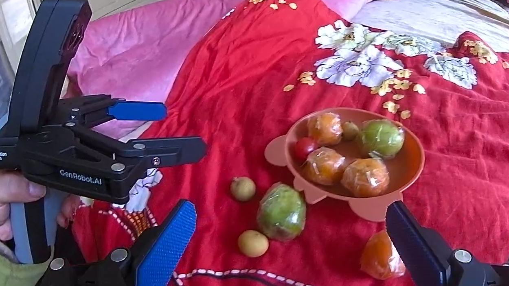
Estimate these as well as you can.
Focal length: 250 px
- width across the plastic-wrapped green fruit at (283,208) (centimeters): 4.2
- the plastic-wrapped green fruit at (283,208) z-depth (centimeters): 20.9
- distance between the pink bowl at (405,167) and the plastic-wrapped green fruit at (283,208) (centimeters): 13.0
